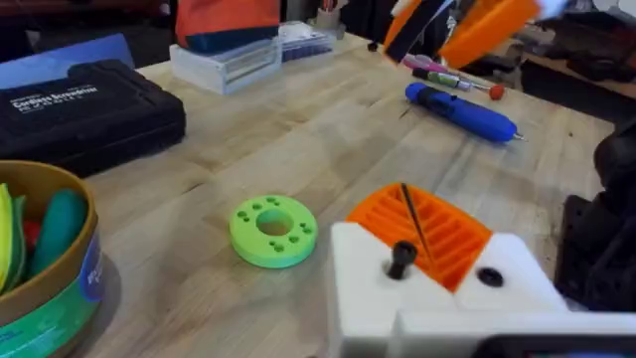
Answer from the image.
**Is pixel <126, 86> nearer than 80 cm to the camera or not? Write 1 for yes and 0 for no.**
1

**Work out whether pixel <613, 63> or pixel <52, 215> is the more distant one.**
Pixel <613, 63>.

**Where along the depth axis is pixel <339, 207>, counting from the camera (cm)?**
43 cm.

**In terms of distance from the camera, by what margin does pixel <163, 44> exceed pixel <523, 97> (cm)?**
199 cm.

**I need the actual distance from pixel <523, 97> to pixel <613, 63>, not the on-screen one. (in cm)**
95 cm.

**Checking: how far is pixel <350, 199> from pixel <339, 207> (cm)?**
2 cm.

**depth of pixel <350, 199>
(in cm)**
44 cm.

